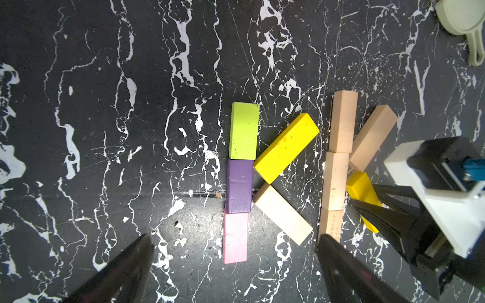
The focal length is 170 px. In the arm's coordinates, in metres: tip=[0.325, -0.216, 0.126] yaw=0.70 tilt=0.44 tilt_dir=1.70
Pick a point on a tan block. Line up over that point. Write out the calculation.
Tan block: pixel (344, 106)
Where the gripper would land: (214, 182)
Offset right in the image: about 0.166 m
Offset up in the image: about 0.087 m
Image right, in the arm's axes = (cos(yaw), sin(yaw)) = (cos(0.70), sin(0.70)) = (0.765, 0.644)
Image up, in the arm's axes = (-sin(yaw), cos(yaw)) = (-0.644, 0.765)
Move = offset right * image right + offset up * image up = 0.166 * (0.765, 0.644) + 0.087 * (-0.644, 0.765) = (0.071, 0.173) m
New position = tip + move = (0.325, -0.216) + (0.071, 0.173) = (0.396, -0.043) m
Distance to move = sqrt(0.071^2 + 0.173^2) = 0.187 m
Lined up already (within 0.02 m)? 0.187 >= 0.02, so no
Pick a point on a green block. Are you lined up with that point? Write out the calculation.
Green block: pixel (245, 117)
Where the gripper would land: (214, 182)
Offset right in the image: about 0.034 m
Offset up in the image: about 0.073 m
Image right, in the arm's axes = (cos(yaw), sin(yaw)) = (cos(0.70), sin(0.70)) = (0.765, 0.644)
Image up, in the arm's axes = (-sin(yaw), cos(yaw)) = (-0.644, 0.765)
Move = offset right * image right + offset up * image up = 0.034 * (0.765, 0.644) + 0.073 * (-0.644, 0.765) = (-0.021, 0.078) m
New position = tip + move = (0.325, -0.216) + (-0.021, 0.078) = (0.304, -0.138) m
Distance to move = sqrt((-0.021)^2 + 0.078^2) = 0.081 m
Lined up (within 0.02 m)? 0.081 >= 0.02, so no
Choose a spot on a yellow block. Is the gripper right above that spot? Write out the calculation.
Yellow block: pixel (302, 130)
Where the gripper would land: (214, 182)
Offset right in the image: about 0.106 m
Offset up in the image: about 0.058 m
Image right, in the arm's axes = (cos(yaw), sin(yaw)) = (cos(0.70), sin(0.70)) = (0.765, 0.644)
Image up, in the arm's axes = (-sin(yaw), cos(yaw)) = (-0.644, 0.765)
Move = offset right * image right + offset up * image up = 0.106 * (0.765, 0.644) + 0.058 * (-0.644, 0.765) = (0.044, 0.113) m
New position = tip + move = (0.325, -0.216) + (0.044, 0.113) = (0.369, -0.103) m
Distance to move = sqrt(0.044^2 + 0.113^2) = 0.121 m
Lined up (within 0.02 m)? 0.121 >= 0.02, so no
